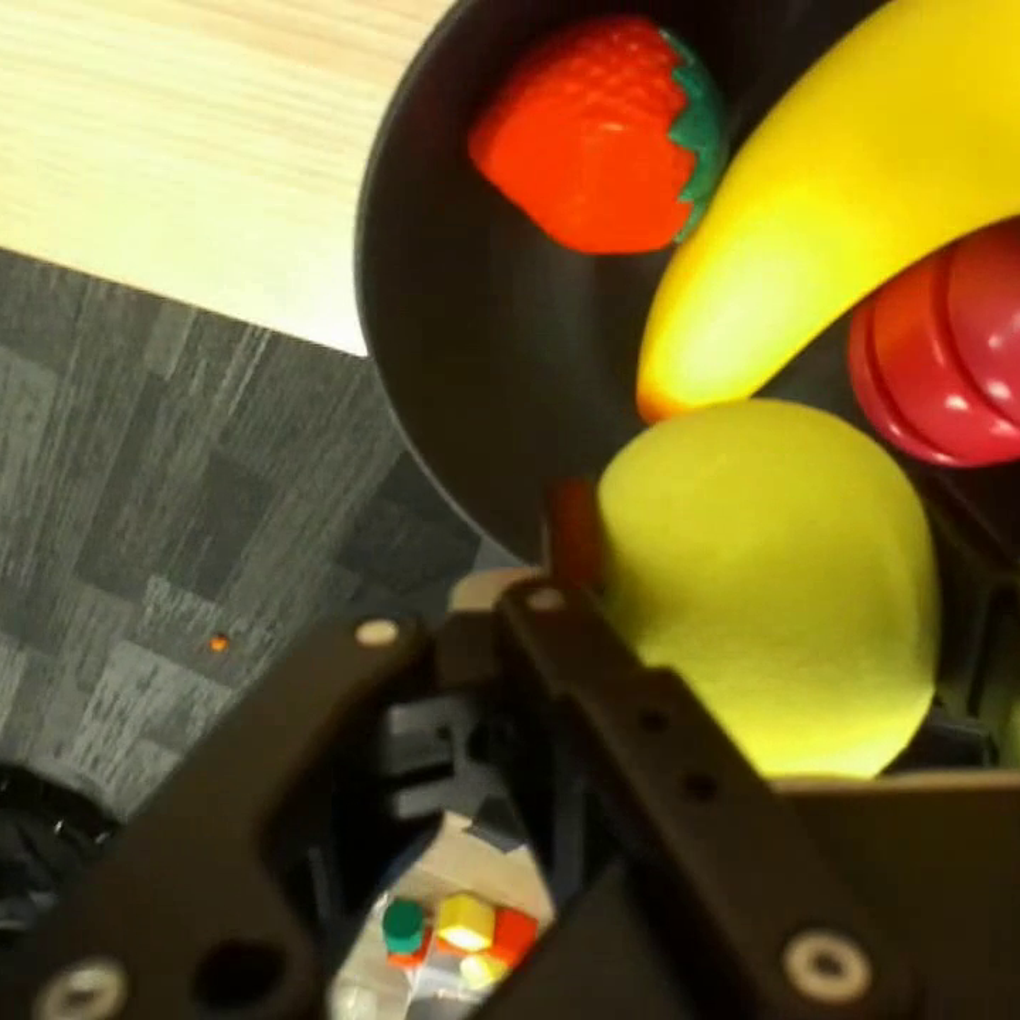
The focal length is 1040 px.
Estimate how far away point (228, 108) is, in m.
0.26
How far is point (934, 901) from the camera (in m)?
0.08
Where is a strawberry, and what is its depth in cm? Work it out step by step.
Pixel: (597, 140)
Edge pixels: (527, 59), (699, 213)
Span in pixels = √((699 − 527)² + (213 − 59)²) = 231 px
Real span ≈ 4.3 cm
Distance = focal length × real span / span in pixels = 1040 × 4.3 / 231 = 19.4 cm
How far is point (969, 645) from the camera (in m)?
0.13
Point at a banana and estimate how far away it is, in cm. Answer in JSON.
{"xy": [992, 128], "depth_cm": 14.2}
